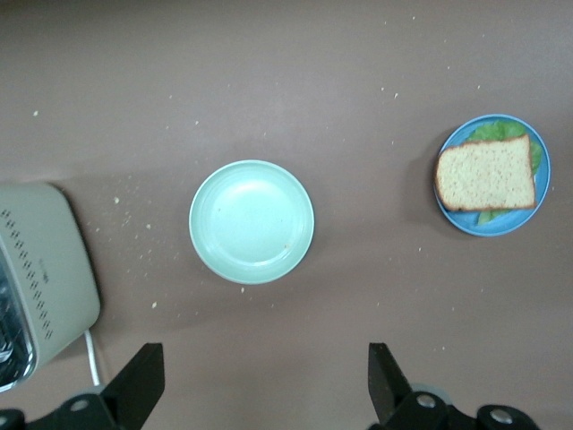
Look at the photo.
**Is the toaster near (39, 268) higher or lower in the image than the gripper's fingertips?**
higher

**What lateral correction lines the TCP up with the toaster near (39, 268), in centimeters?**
30.9 cm to the left

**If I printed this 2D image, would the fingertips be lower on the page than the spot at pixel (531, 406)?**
no

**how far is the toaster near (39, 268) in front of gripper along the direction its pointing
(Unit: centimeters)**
27.3 cm

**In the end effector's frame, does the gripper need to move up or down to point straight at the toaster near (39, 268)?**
down

